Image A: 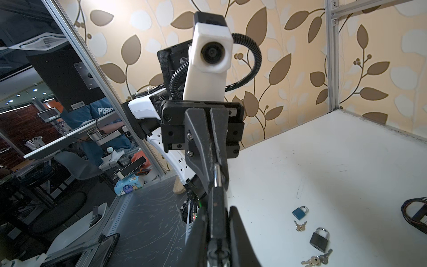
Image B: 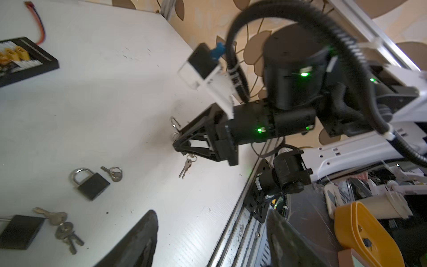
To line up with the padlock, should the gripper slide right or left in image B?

left

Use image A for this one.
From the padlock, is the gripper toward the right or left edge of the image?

left

